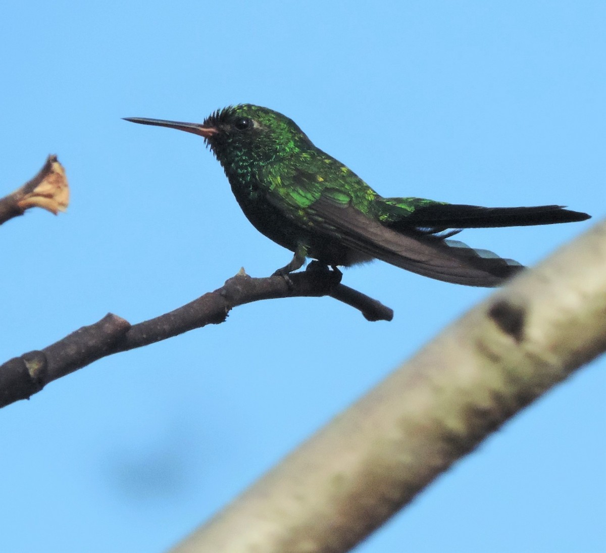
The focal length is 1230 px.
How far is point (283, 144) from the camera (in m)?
0.238
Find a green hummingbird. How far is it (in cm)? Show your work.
Position in the image: (348, 205)
Opposite edges: (126, 118), (522, 267)
Apparent size = sqrt((522 - 126)^2 + (267 - 118)^2) = 423 px
Physical size ≈ 7.7 cm
Depth = focal length * physical size / apparent size = 1230 * 7.7 / 423 = 22.4 cm
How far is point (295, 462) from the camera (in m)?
0.109
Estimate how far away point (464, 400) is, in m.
0.109
